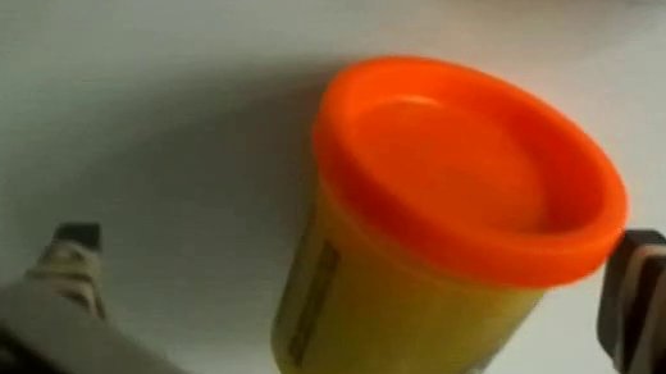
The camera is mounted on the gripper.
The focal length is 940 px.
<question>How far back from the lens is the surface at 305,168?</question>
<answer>195 millimetres</answer>
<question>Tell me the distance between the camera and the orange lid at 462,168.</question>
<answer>159 millimetres</answer>
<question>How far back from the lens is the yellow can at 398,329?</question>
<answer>151 millimetres</answer>
